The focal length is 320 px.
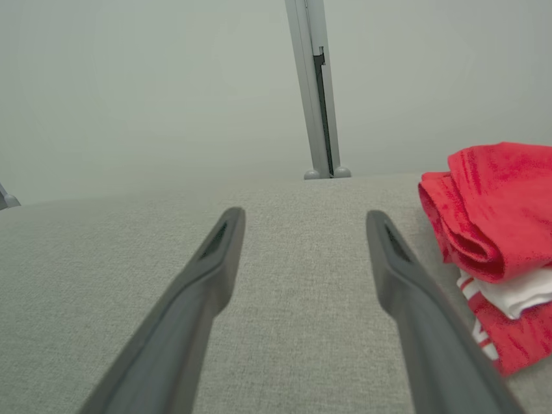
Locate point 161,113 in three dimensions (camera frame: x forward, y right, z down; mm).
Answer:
(770, -265, -220)

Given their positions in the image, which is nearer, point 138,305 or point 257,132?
point 138,305

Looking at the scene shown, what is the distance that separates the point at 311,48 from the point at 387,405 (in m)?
0.62

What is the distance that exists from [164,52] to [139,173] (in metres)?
0.33

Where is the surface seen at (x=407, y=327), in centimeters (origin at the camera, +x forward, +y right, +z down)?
(7.4, 3.1, 2.9)

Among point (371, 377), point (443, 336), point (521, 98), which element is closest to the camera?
point (443, 336)

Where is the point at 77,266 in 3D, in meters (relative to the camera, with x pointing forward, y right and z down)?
(0.359, -0.210, 0.063)

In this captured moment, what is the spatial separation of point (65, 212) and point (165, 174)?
360 mm

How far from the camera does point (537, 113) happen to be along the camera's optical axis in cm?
56.0

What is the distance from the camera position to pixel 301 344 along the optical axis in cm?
21.6

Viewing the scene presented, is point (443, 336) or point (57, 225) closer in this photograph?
point (443, 336)

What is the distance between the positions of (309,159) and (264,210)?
382 millimetres

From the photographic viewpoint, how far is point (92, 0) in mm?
666

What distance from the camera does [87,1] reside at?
0.67 m

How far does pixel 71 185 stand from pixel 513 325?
109.7 centimetres

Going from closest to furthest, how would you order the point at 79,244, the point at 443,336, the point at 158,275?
the point at 443,336 → the point at 158,275 → the point at 79,244

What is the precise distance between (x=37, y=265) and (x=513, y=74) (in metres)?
0.79

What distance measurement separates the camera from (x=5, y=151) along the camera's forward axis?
3.196ft

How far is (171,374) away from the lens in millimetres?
63

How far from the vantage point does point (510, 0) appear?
483 millimetres

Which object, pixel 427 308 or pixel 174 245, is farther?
pixel 174 245

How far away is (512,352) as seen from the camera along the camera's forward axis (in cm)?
16.1

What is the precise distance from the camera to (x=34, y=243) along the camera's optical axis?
17.17 inches
